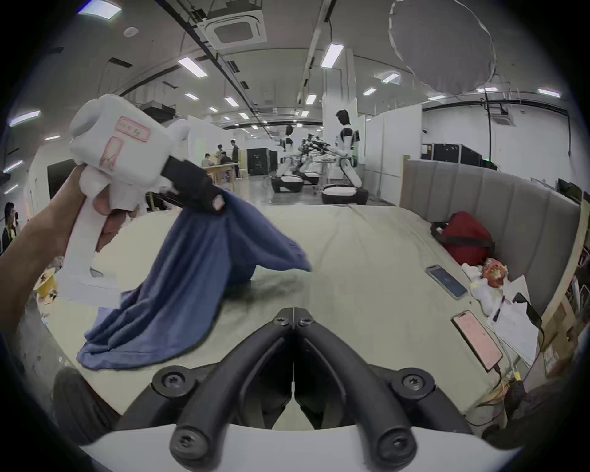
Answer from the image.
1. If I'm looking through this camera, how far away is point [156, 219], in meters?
0.94 m
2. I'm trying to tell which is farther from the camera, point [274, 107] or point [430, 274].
point [274, 107]
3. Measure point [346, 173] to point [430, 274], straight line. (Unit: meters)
2.34 m
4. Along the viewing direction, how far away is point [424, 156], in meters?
3.38 m
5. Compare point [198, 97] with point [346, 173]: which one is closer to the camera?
point [346, 173]
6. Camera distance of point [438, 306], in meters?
0.29 m
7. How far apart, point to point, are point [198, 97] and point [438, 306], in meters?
9.86 m
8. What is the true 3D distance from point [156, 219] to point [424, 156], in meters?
5.29 m
